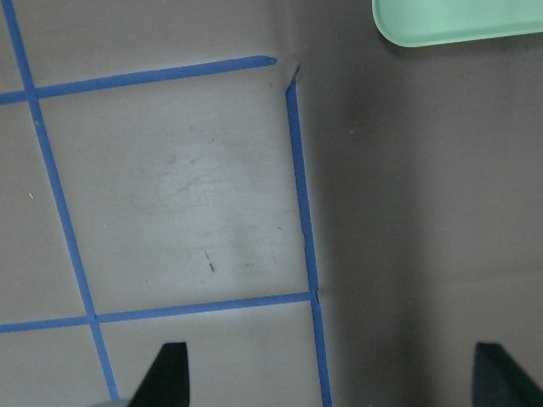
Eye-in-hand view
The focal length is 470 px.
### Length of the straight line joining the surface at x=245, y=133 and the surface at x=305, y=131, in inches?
2.2 in

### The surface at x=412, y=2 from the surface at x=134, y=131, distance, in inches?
10.9 in

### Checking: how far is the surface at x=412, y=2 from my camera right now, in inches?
15.7 in

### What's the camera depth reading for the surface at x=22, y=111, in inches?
17.4 in

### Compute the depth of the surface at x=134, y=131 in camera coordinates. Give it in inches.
17.4 in

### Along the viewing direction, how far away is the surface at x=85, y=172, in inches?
18.0 in

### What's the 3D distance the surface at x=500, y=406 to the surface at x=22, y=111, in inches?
18.0 in

